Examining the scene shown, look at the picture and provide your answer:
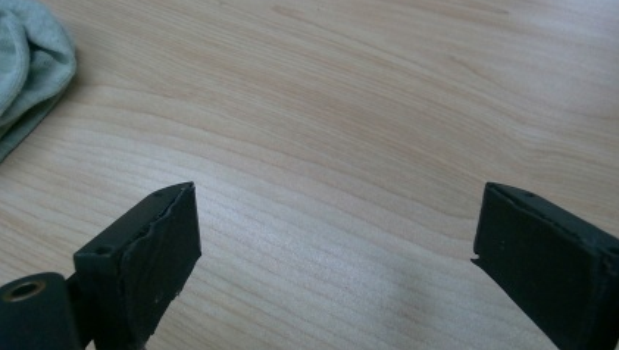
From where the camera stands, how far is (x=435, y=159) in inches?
6.01

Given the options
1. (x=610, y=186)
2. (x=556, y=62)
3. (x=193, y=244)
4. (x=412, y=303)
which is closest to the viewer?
(x=193, y=244)

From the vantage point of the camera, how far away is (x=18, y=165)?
0.153 meters

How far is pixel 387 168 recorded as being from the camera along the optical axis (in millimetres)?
150

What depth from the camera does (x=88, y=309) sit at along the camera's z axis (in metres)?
0.059

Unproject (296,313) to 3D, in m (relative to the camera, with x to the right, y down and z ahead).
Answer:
(-0.005, 0.053, 0.121)

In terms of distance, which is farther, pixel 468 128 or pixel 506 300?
pixel 468 128

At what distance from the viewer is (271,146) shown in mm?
157

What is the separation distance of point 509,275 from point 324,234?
70 mm

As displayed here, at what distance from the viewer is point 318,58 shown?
0.611 ft

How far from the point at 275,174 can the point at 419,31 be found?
0.430ft

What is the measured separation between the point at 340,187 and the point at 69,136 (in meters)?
0.139

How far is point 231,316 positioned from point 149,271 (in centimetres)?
6.3

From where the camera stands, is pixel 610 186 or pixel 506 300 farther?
pixel 610 186

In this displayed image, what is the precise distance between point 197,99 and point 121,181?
0.057 meters

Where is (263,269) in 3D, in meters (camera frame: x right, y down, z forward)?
(-0.018, 0.038, 0.128)

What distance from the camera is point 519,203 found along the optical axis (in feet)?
0.255

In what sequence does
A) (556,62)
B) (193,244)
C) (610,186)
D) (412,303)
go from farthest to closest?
1. (556,62)
2. (610,186)
3. (412,303)
4. (193,244)

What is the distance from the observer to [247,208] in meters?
0.141

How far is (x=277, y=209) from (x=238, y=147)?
0.126 feet

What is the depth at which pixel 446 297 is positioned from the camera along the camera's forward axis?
123 millimetres

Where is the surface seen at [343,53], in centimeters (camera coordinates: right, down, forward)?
(2.0, -7.2, 18.8)

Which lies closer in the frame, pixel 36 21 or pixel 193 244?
pixel 193 244
